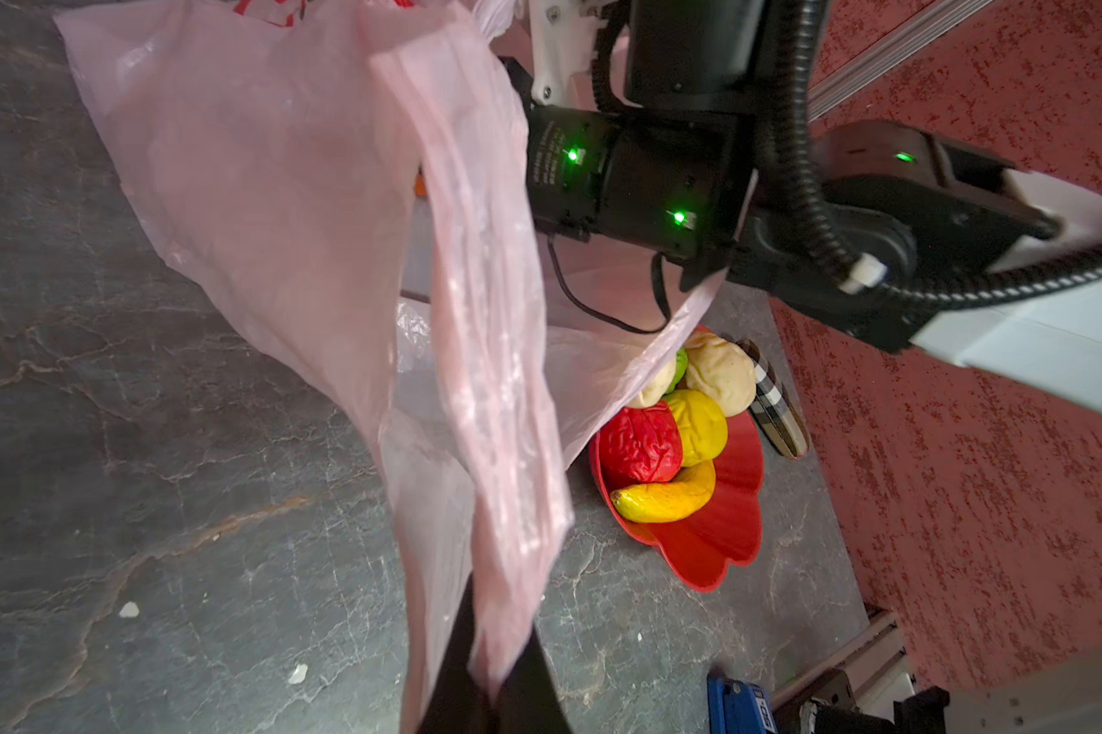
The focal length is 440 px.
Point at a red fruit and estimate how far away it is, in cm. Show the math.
Pixel: (637, 440)
Endpoints: (599, 453), (680, 438)
Size in the image = √((680 − 599)² + (453 − 438)²) = 82 px
Actual size ≈ 6.4 cm
Depth = focal length × actual size ÷ size in the image = 440 × 6.4 ÷ 82 = 34.3 cm
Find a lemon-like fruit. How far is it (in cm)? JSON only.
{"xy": [698, 414], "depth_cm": 37.8}
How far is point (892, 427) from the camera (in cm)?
63.2
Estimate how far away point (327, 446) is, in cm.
25.6
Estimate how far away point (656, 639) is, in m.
0.35
